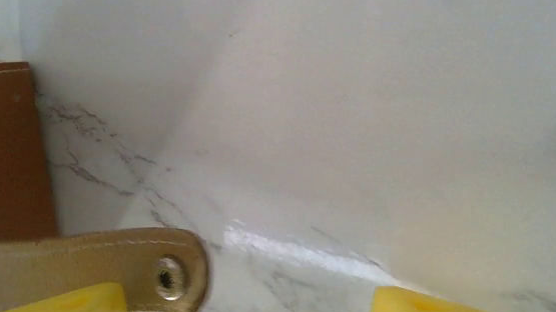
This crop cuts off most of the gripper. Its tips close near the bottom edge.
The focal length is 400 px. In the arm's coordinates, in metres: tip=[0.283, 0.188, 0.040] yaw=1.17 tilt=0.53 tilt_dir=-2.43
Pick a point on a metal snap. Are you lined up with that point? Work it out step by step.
Metal snap: pixel (171, 282)
Going straight down, the gripper lands at: (292, 258)
Gap right in the image: about -0.017 m
Gap up in the image: about 0.006 m (as if seen from straight overhead; perspective puts the point's pixel below the landing spot)
Image right, in the arm's axes = (cos(yaw), sin(yaw)) = (cos(1.17), sin(1.17)) = (0.390, 0.921)
Image up, in the arm's axes = (-sin(yaw), cos(yaw)) = (-0.921, 0.390)
Move = gap right * image right + gap up * image up = -0.017 * (0.390, 0.921) + 0.006 * (-0.921, 0.390) = (-0.012, -0.013) m
Target = tip + move = (0.283, 0.188) + (-0.012, -0.013) = (0.271, 0.175) m
Length of the move = sqrt((-0.012)^2 + (-0.013)^2) = 0.018 m
Lined up (within 0.02 m)? 0.018 < 0.02, so yes
